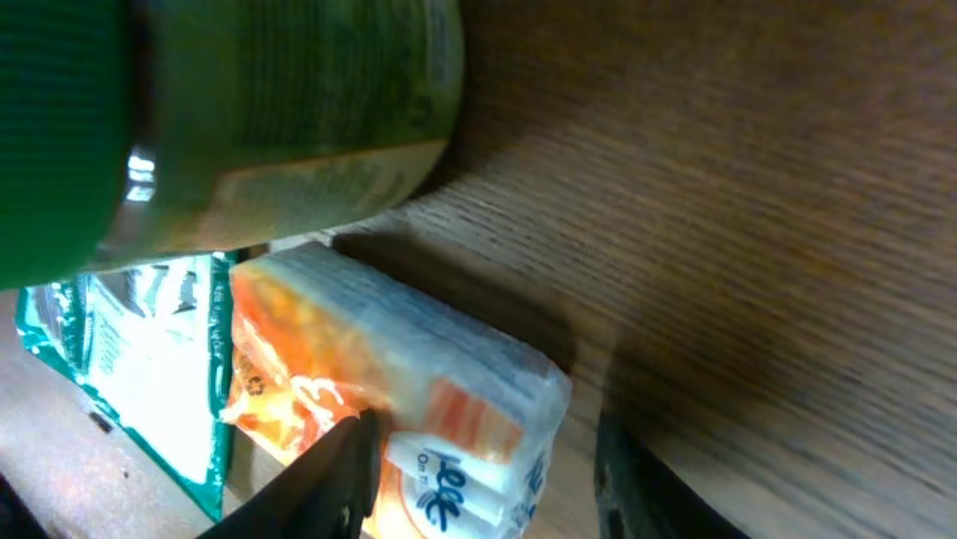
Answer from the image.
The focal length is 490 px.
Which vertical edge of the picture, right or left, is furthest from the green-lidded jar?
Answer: right
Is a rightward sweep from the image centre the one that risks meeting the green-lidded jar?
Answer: no
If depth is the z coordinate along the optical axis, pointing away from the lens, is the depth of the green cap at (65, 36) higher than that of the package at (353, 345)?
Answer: no
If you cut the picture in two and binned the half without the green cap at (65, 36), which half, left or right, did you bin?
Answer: right
